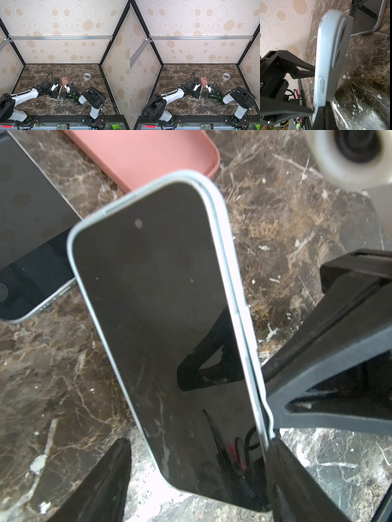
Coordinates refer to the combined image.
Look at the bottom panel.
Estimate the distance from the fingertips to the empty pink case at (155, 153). Estimated at 18.1 centimetres.
